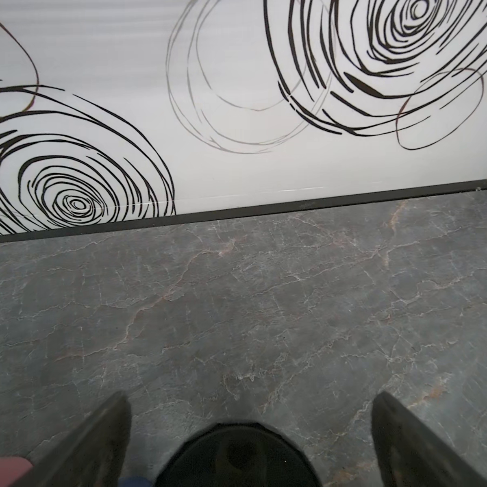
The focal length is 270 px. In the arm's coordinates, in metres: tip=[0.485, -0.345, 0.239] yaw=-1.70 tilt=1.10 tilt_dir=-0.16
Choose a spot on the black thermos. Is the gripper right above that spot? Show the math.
Black thermos: pixel (235, 459)
Going straight down, the gripper lands at: (240, 438)
Error right in the picture ≈ -0.005 m
Error up in the picture ≈ -0.016 m
Picture right, in the arm's axes = (cos(yaw), sin(yaw)) = (cos(-1.70), sin(-1.70)) = (-0.129, -0.992)
Picture up, in the arm's axes = (-sin(yaw), cos(yaw)) = (0.992, -0.129)
Move = error right * picture right + error up * picture up = -0.005 * (-0.129, -0.992) + (-0.016) * (0.992, -0.129) = (-0.015, 0.007) m
New position = tip + move = (0.485, -0.345) + (-0.015, 0.007) = (0.470, -0.338) m
Length of the move = sqrt((-0.015)^2 + 0.007^2) = 0.017 m
Lined up (within 0.02 m)? 0.017 < 0.02, so yes
